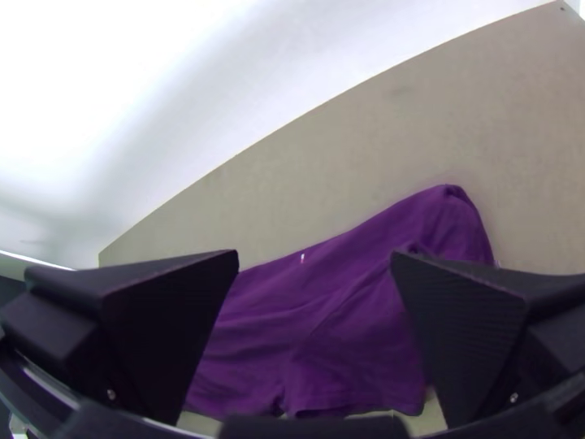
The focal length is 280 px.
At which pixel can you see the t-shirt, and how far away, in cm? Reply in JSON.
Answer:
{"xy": [331, 317], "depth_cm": 23.3}

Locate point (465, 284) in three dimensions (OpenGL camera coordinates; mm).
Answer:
(44, -18, -60)

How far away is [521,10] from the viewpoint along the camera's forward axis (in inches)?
7.73

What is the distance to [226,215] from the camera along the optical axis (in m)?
0.400

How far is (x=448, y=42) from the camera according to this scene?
248mm

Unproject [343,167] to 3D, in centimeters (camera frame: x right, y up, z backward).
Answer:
(5.7, 5.8, -30.6)

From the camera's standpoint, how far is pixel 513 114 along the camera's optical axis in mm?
201

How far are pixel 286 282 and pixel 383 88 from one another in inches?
9.77

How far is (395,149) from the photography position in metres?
0.274

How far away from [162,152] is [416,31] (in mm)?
457

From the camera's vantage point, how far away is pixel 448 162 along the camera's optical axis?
23.9 centimetres

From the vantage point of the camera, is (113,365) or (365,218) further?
(365,218)

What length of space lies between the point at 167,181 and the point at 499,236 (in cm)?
55.6

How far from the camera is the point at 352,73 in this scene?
1.187 ft

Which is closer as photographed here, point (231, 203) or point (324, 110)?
point (324, 110)

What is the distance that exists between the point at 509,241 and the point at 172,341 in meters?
0.259

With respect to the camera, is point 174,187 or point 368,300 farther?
point 174,187

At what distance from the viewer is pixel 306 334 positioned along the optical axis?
0.803 feet
